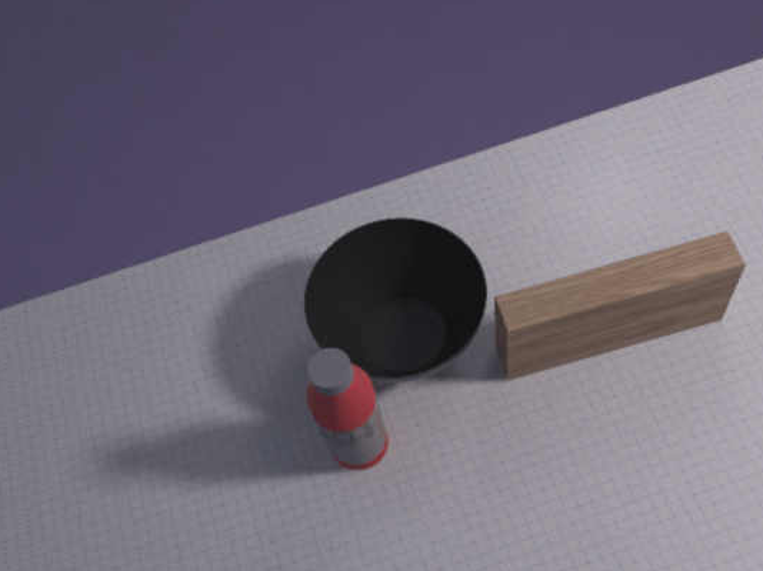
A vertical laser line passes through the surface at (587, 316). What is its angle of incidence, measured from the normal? 89°.
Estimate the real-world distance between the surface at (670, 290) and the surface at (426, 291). 206 mm.
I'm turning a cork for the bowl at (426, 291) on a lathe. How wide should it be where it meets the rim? 143 mm.
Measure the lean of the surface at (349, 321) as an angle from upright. 36°.
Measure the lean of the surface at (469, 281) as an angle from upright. 25°.
